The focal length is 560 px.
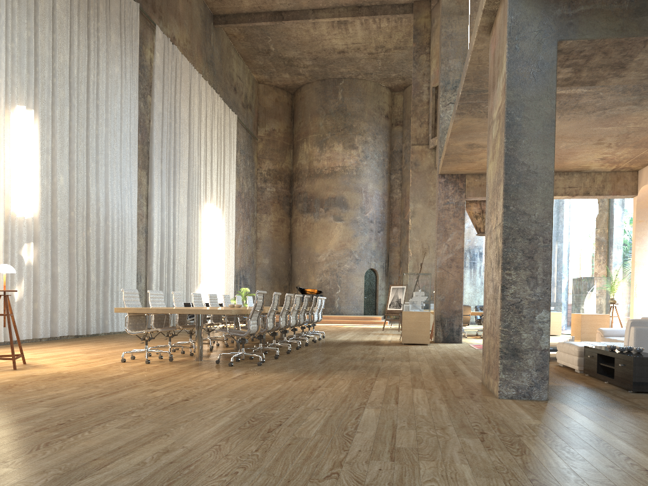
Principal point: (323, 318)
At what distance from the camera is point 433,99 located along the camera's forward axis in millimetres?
19280

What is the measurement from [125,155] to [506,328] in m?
12.0

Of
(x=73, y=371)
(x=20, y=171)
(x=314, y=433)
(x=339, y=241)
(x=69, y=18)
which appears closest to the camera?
(x=314, y=433)

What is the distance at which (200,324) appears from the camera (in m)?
8.04

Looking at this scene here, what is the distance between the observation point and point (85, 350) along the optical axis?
9.35 metres

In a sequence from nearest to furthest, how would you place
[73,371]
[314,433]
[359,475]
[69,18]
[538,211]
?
[359,475], [314,433], [538,211], [73,371], [69,18]

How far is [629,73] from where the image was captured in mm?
5680

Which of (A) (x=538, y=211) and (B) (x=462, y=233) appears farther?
(B) (x=462, y=233)

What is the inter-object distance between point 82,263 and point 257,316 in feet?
21.1

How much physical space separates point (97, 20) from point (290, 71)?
14.2 metres

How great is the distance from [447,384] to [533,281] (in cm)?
154

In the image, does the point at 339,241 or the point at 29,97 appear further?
the point at 339,241

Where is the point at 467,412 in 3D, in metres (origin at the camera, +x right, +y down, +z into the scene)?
(1.15, 0.76, 4.47)

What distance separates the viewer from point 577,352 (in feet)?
23.8

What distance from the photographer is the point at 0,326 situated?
9.85 m

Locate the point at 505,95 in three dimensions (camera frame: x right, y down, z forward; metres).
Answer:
(1.67, -2.04, 5.09)

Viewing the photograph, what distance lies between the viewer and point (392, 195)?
28.1 metres

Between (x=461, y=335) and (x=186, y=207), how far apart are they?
10.2 meters

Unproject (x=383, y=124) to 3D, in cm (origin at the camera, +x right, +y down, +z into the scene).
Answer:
(293, -946, 2724)

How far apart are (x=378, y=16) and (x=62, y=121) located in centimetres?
1305

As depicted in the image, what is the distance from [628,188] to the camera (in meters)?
12.1

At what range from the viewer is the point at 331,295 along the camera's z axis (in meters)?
26.6
